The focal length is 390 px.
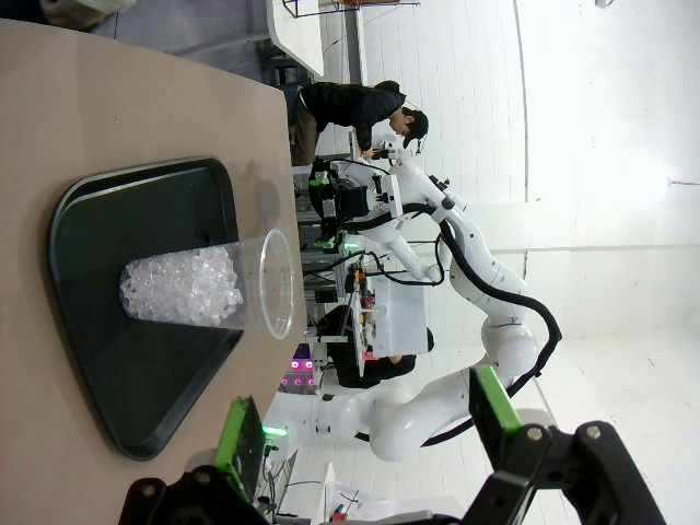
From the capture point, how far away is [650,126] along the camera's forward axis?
10.547 feet

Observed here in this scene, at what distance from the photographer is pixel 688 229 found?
3443 millimetres

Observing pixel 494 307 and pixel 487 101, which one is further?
pixel 487 101

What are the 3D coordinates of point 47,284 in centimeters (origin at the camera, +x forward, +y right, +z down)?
(22.9, -23.3, 0.0)

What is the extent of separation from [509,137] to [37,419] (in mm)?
4117

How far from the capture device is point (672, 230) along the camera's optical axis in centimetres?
349.5

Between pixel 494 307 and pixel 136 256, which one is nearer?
pixel 136 256

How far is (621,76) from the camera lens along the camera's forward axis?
122.97 inches

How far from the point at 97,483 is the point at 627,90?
479.5 cm

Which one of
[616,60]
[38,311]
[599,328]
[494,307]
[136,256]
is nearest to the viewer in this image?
[38,311]

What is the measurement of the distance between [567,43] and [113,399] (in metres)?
4.533

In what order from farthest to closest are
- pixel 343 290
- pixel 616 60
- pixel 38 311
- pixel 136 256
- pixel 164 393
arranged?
pixel 616 60
pixel 343 290
pixel 164 393
pixel 136 256
pixel 38 311

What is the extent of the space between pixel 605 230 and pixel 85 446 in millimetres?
4523

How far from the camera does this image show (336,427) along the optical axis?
894mm

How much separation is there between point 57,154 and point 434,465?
130.94 inches

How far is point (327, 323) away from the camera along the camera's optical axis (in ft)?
10.036

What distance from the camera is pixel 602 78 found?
318.8cm

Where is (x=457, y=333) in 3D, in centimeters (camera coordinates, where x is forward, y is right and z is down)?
(446.9, 113.7, 56.9)

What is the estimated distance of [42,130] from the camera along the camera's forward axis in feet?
0.685

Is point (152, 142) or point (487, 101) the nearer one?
point (152, 142)

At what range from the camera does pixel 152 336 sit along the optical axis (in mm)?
372

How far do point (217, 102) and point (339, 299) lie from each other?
2.185 meters

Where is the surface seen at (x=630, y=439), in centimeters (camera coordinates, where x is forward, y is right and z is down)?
(251.0, 220.7, 126.4)
